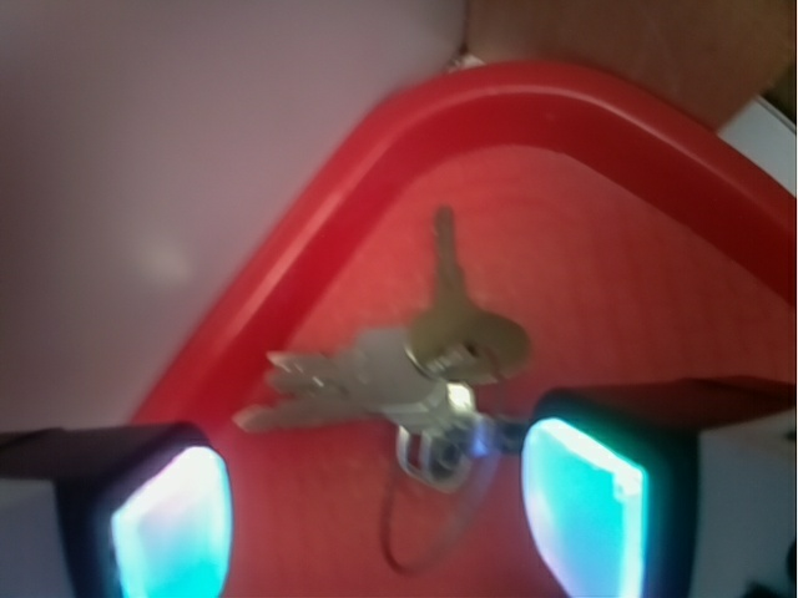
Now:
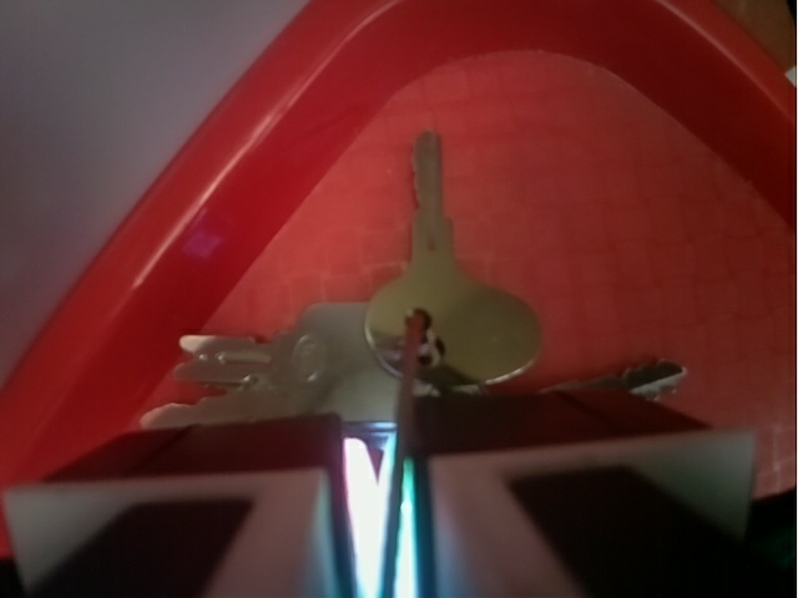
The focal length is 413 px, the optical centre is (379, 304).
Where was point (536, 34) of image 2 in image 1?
[510, 134]
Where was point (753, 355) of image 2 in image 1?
[696, 361]
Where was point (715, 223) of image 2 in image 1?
[655, 261]
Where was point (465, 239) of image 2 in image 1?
[465, 284]
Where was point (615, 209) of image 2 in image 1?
[575, 257]
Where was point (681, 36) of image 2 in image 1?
[614, 128]
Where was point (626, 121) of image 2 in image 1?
[581, 191]
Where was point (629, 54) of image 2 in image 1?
[578, 143]
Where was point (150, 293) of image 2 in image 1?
[249, 329]
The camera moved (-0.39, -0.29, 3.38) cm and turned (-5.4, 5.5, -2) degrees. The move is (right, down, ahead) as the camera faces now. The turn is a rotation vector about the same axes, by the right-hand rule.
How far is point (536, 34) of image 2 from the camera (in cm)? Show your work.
Same point in image 1: (510, 134)
Lens distortion: too large to triangulate
Depth by eye: about 8.1 cm
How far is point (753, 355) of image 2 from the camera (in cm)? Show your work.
Same point in image 1: (696, 361)
Lens distortion: too large to triangulate
Depth by eye: about 7.7 cm
